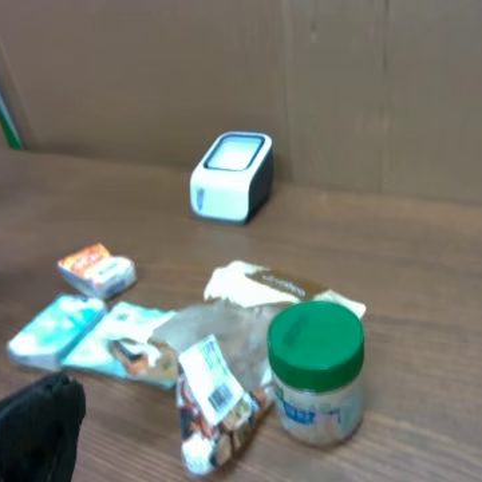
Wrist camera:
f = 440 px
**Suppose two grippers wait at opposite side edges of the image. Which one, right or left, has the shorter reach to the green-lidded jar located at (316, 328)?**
Right

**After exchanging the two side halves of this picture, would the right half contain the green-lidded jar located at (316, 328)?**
No

